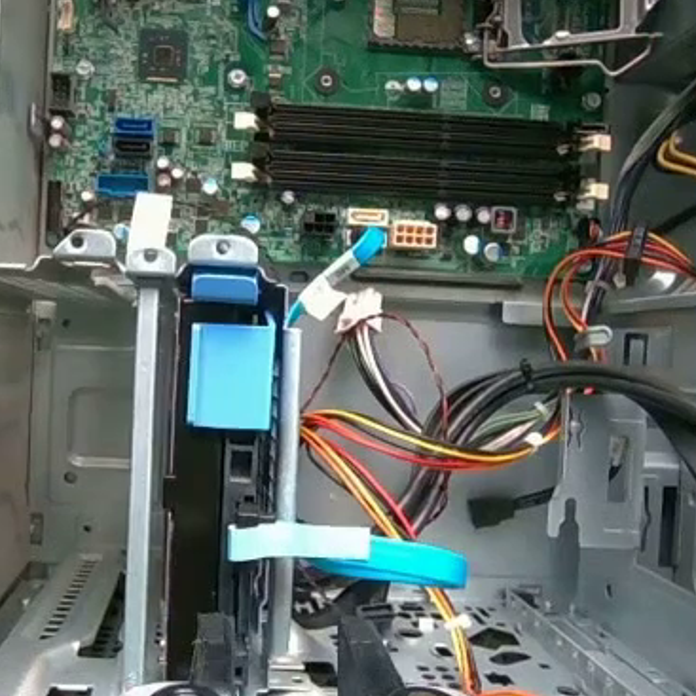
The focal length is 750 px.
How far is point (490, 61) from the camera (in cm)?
32.6
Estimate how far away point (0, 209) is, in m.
0.275
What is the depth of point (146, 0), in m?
0.321
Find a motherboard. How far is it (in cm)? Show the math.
Position in the image: (270, 59)
Endpoints: (51, 78), (604, 90)
Apparent size = sqrt((604 - 51)^2 + (90 - 78)^2) = 553 px
Actual size: about 24.0 cm
Distance = focal length * actual size / apparent size = 750 * 24.0 / 553 = 32.5 cm
